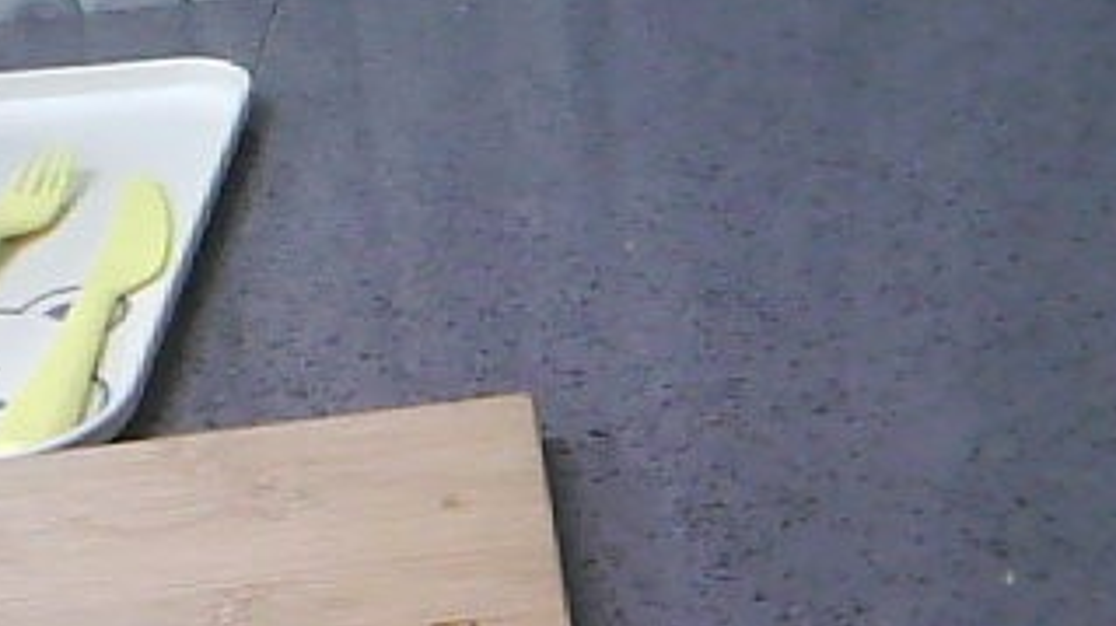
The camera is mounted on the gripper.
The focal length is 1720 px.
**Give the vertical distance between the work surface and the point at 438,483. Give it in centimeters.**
1.7 centimeters

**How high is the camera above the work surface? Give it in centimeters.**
24.8 centimeters

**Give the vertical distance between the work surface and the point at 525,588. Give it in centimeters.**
1.6 centimeters

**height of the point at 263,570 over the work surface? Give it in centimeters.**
1.7 centimeters

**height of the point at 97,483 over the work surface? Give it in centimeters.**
1.7 centimeters

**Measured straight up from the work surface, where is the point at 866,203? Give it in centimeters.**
0.0 centimeters

